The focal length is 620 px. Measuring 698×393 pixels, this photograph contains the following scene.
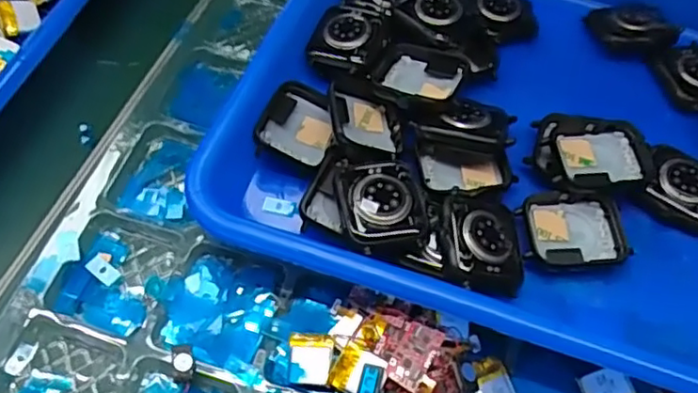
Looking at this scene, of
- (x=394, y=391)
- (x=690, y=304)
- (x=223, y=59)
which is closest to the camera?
(x=394, y=391)

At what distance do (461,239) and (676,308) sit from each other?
100mm

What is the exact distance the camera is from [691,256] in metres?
0.276

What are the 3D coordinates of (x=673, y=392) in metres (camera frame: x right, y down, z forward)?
(0.130, 0.079, 0.246)

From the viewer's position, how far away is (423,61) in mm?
311

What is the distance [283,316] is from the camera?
0.869 feet

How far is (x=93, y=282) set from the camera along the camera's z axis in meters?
0.269

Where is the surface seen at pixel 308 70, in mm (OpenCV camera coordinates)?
(-20, -62, 308)

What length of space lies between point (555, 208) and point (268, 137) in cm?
13.5

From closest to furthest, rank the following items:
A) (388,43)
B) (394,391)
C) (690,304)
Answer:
(394,391)
(690,304)
(388,43)

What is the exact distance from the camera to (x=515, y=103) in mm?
309

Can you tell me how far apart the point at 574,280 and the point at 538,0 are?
16.9 centimetres

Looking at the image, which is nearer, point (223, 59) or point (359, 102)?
point (359, 102)

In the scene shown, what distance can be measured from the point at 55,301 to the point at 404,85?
0.184 meters

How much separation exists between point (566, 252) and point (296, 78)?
0.490 feet

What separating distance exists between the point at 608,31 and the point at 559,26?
0.085 ft

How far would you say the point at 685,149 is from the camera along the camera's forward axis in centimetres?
29.7

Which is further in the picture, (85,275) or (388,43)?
(388,43)

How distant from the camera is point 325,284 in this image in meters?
0.264

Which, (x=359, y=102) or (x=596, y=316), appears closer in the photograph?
(x=596, y=316)

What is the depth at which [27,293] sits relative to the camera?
0.256 metres

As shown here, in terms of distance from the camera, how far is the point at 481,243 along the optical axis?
0.255 meters

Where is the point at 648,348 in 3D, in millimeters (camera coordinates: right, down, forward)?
(124, 63, 254)
